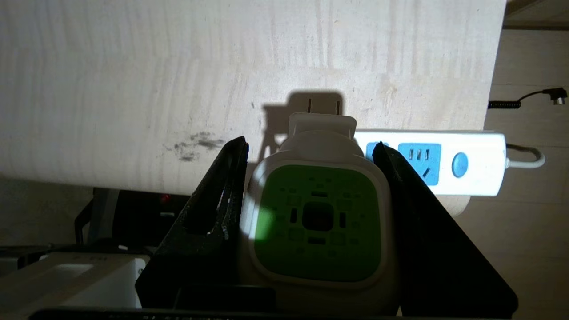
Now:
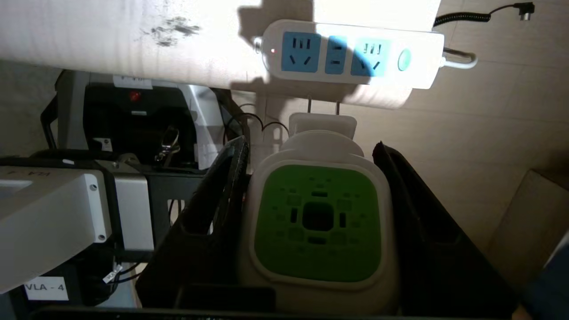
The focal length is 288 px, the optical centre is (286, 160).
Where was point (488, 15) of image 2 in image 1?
[517, 102]
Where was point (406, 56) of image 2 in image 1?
[462, 160]
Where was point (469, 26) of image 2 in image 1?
[498, 113]
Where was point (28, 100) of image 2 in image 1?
[69, 203]
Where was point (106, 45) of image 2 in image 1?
[127, 163]
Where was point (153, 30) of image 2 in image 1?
[176, 146]
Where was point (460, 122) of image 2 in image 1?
[513, 211]
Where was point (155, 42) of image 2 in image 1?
[178, 157]
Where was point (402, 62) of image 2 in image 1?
[457, 168]
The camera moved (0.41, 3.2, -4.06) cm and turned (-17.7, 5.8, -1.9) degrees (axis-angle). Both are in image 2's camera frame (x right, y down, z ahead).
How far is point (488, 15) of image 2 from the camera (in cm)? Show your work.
Match in image 1: (517, 102)
Lens distortion: small
Corrected for the turn = (517, 102) rotated by (17.7, -5.8, 1.9) degrees = (498, 17)
Parallax in x = 498 − 488 = 10 px
Pixels from centre = 498 − 286 = 212 px
Depth = (focal length × move right − pixels from centre × move ahead) ÷ parallax = (288 × 0.41 − 212 × (-4.06)) ÷ 10 = (118.08 − (-860.72)) ÷ 10 = 978.8 ÷ 10 = 97.9 cm
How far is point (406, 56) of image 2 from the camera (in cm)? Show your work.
Match in image 1: (462, 160)
Lens distortion: small
Corrected for the turn = (462, 160) rotated by (17.7, -5.8, 1.9) degrees = (432, 76)
Parallax in x = 432 − 406 = 26 px
Pixels from centre = 432 − 286 = 146 px
Depth = (focal length × move right − pixels from centre × move ahead) ÷ parallax = (288 × 0.41 − 146 × (-4.06)) ÷ 26 = (118.08 − (-592.76)) ÷ 26 = 710.84 ÷ 26 = 27.3 cm
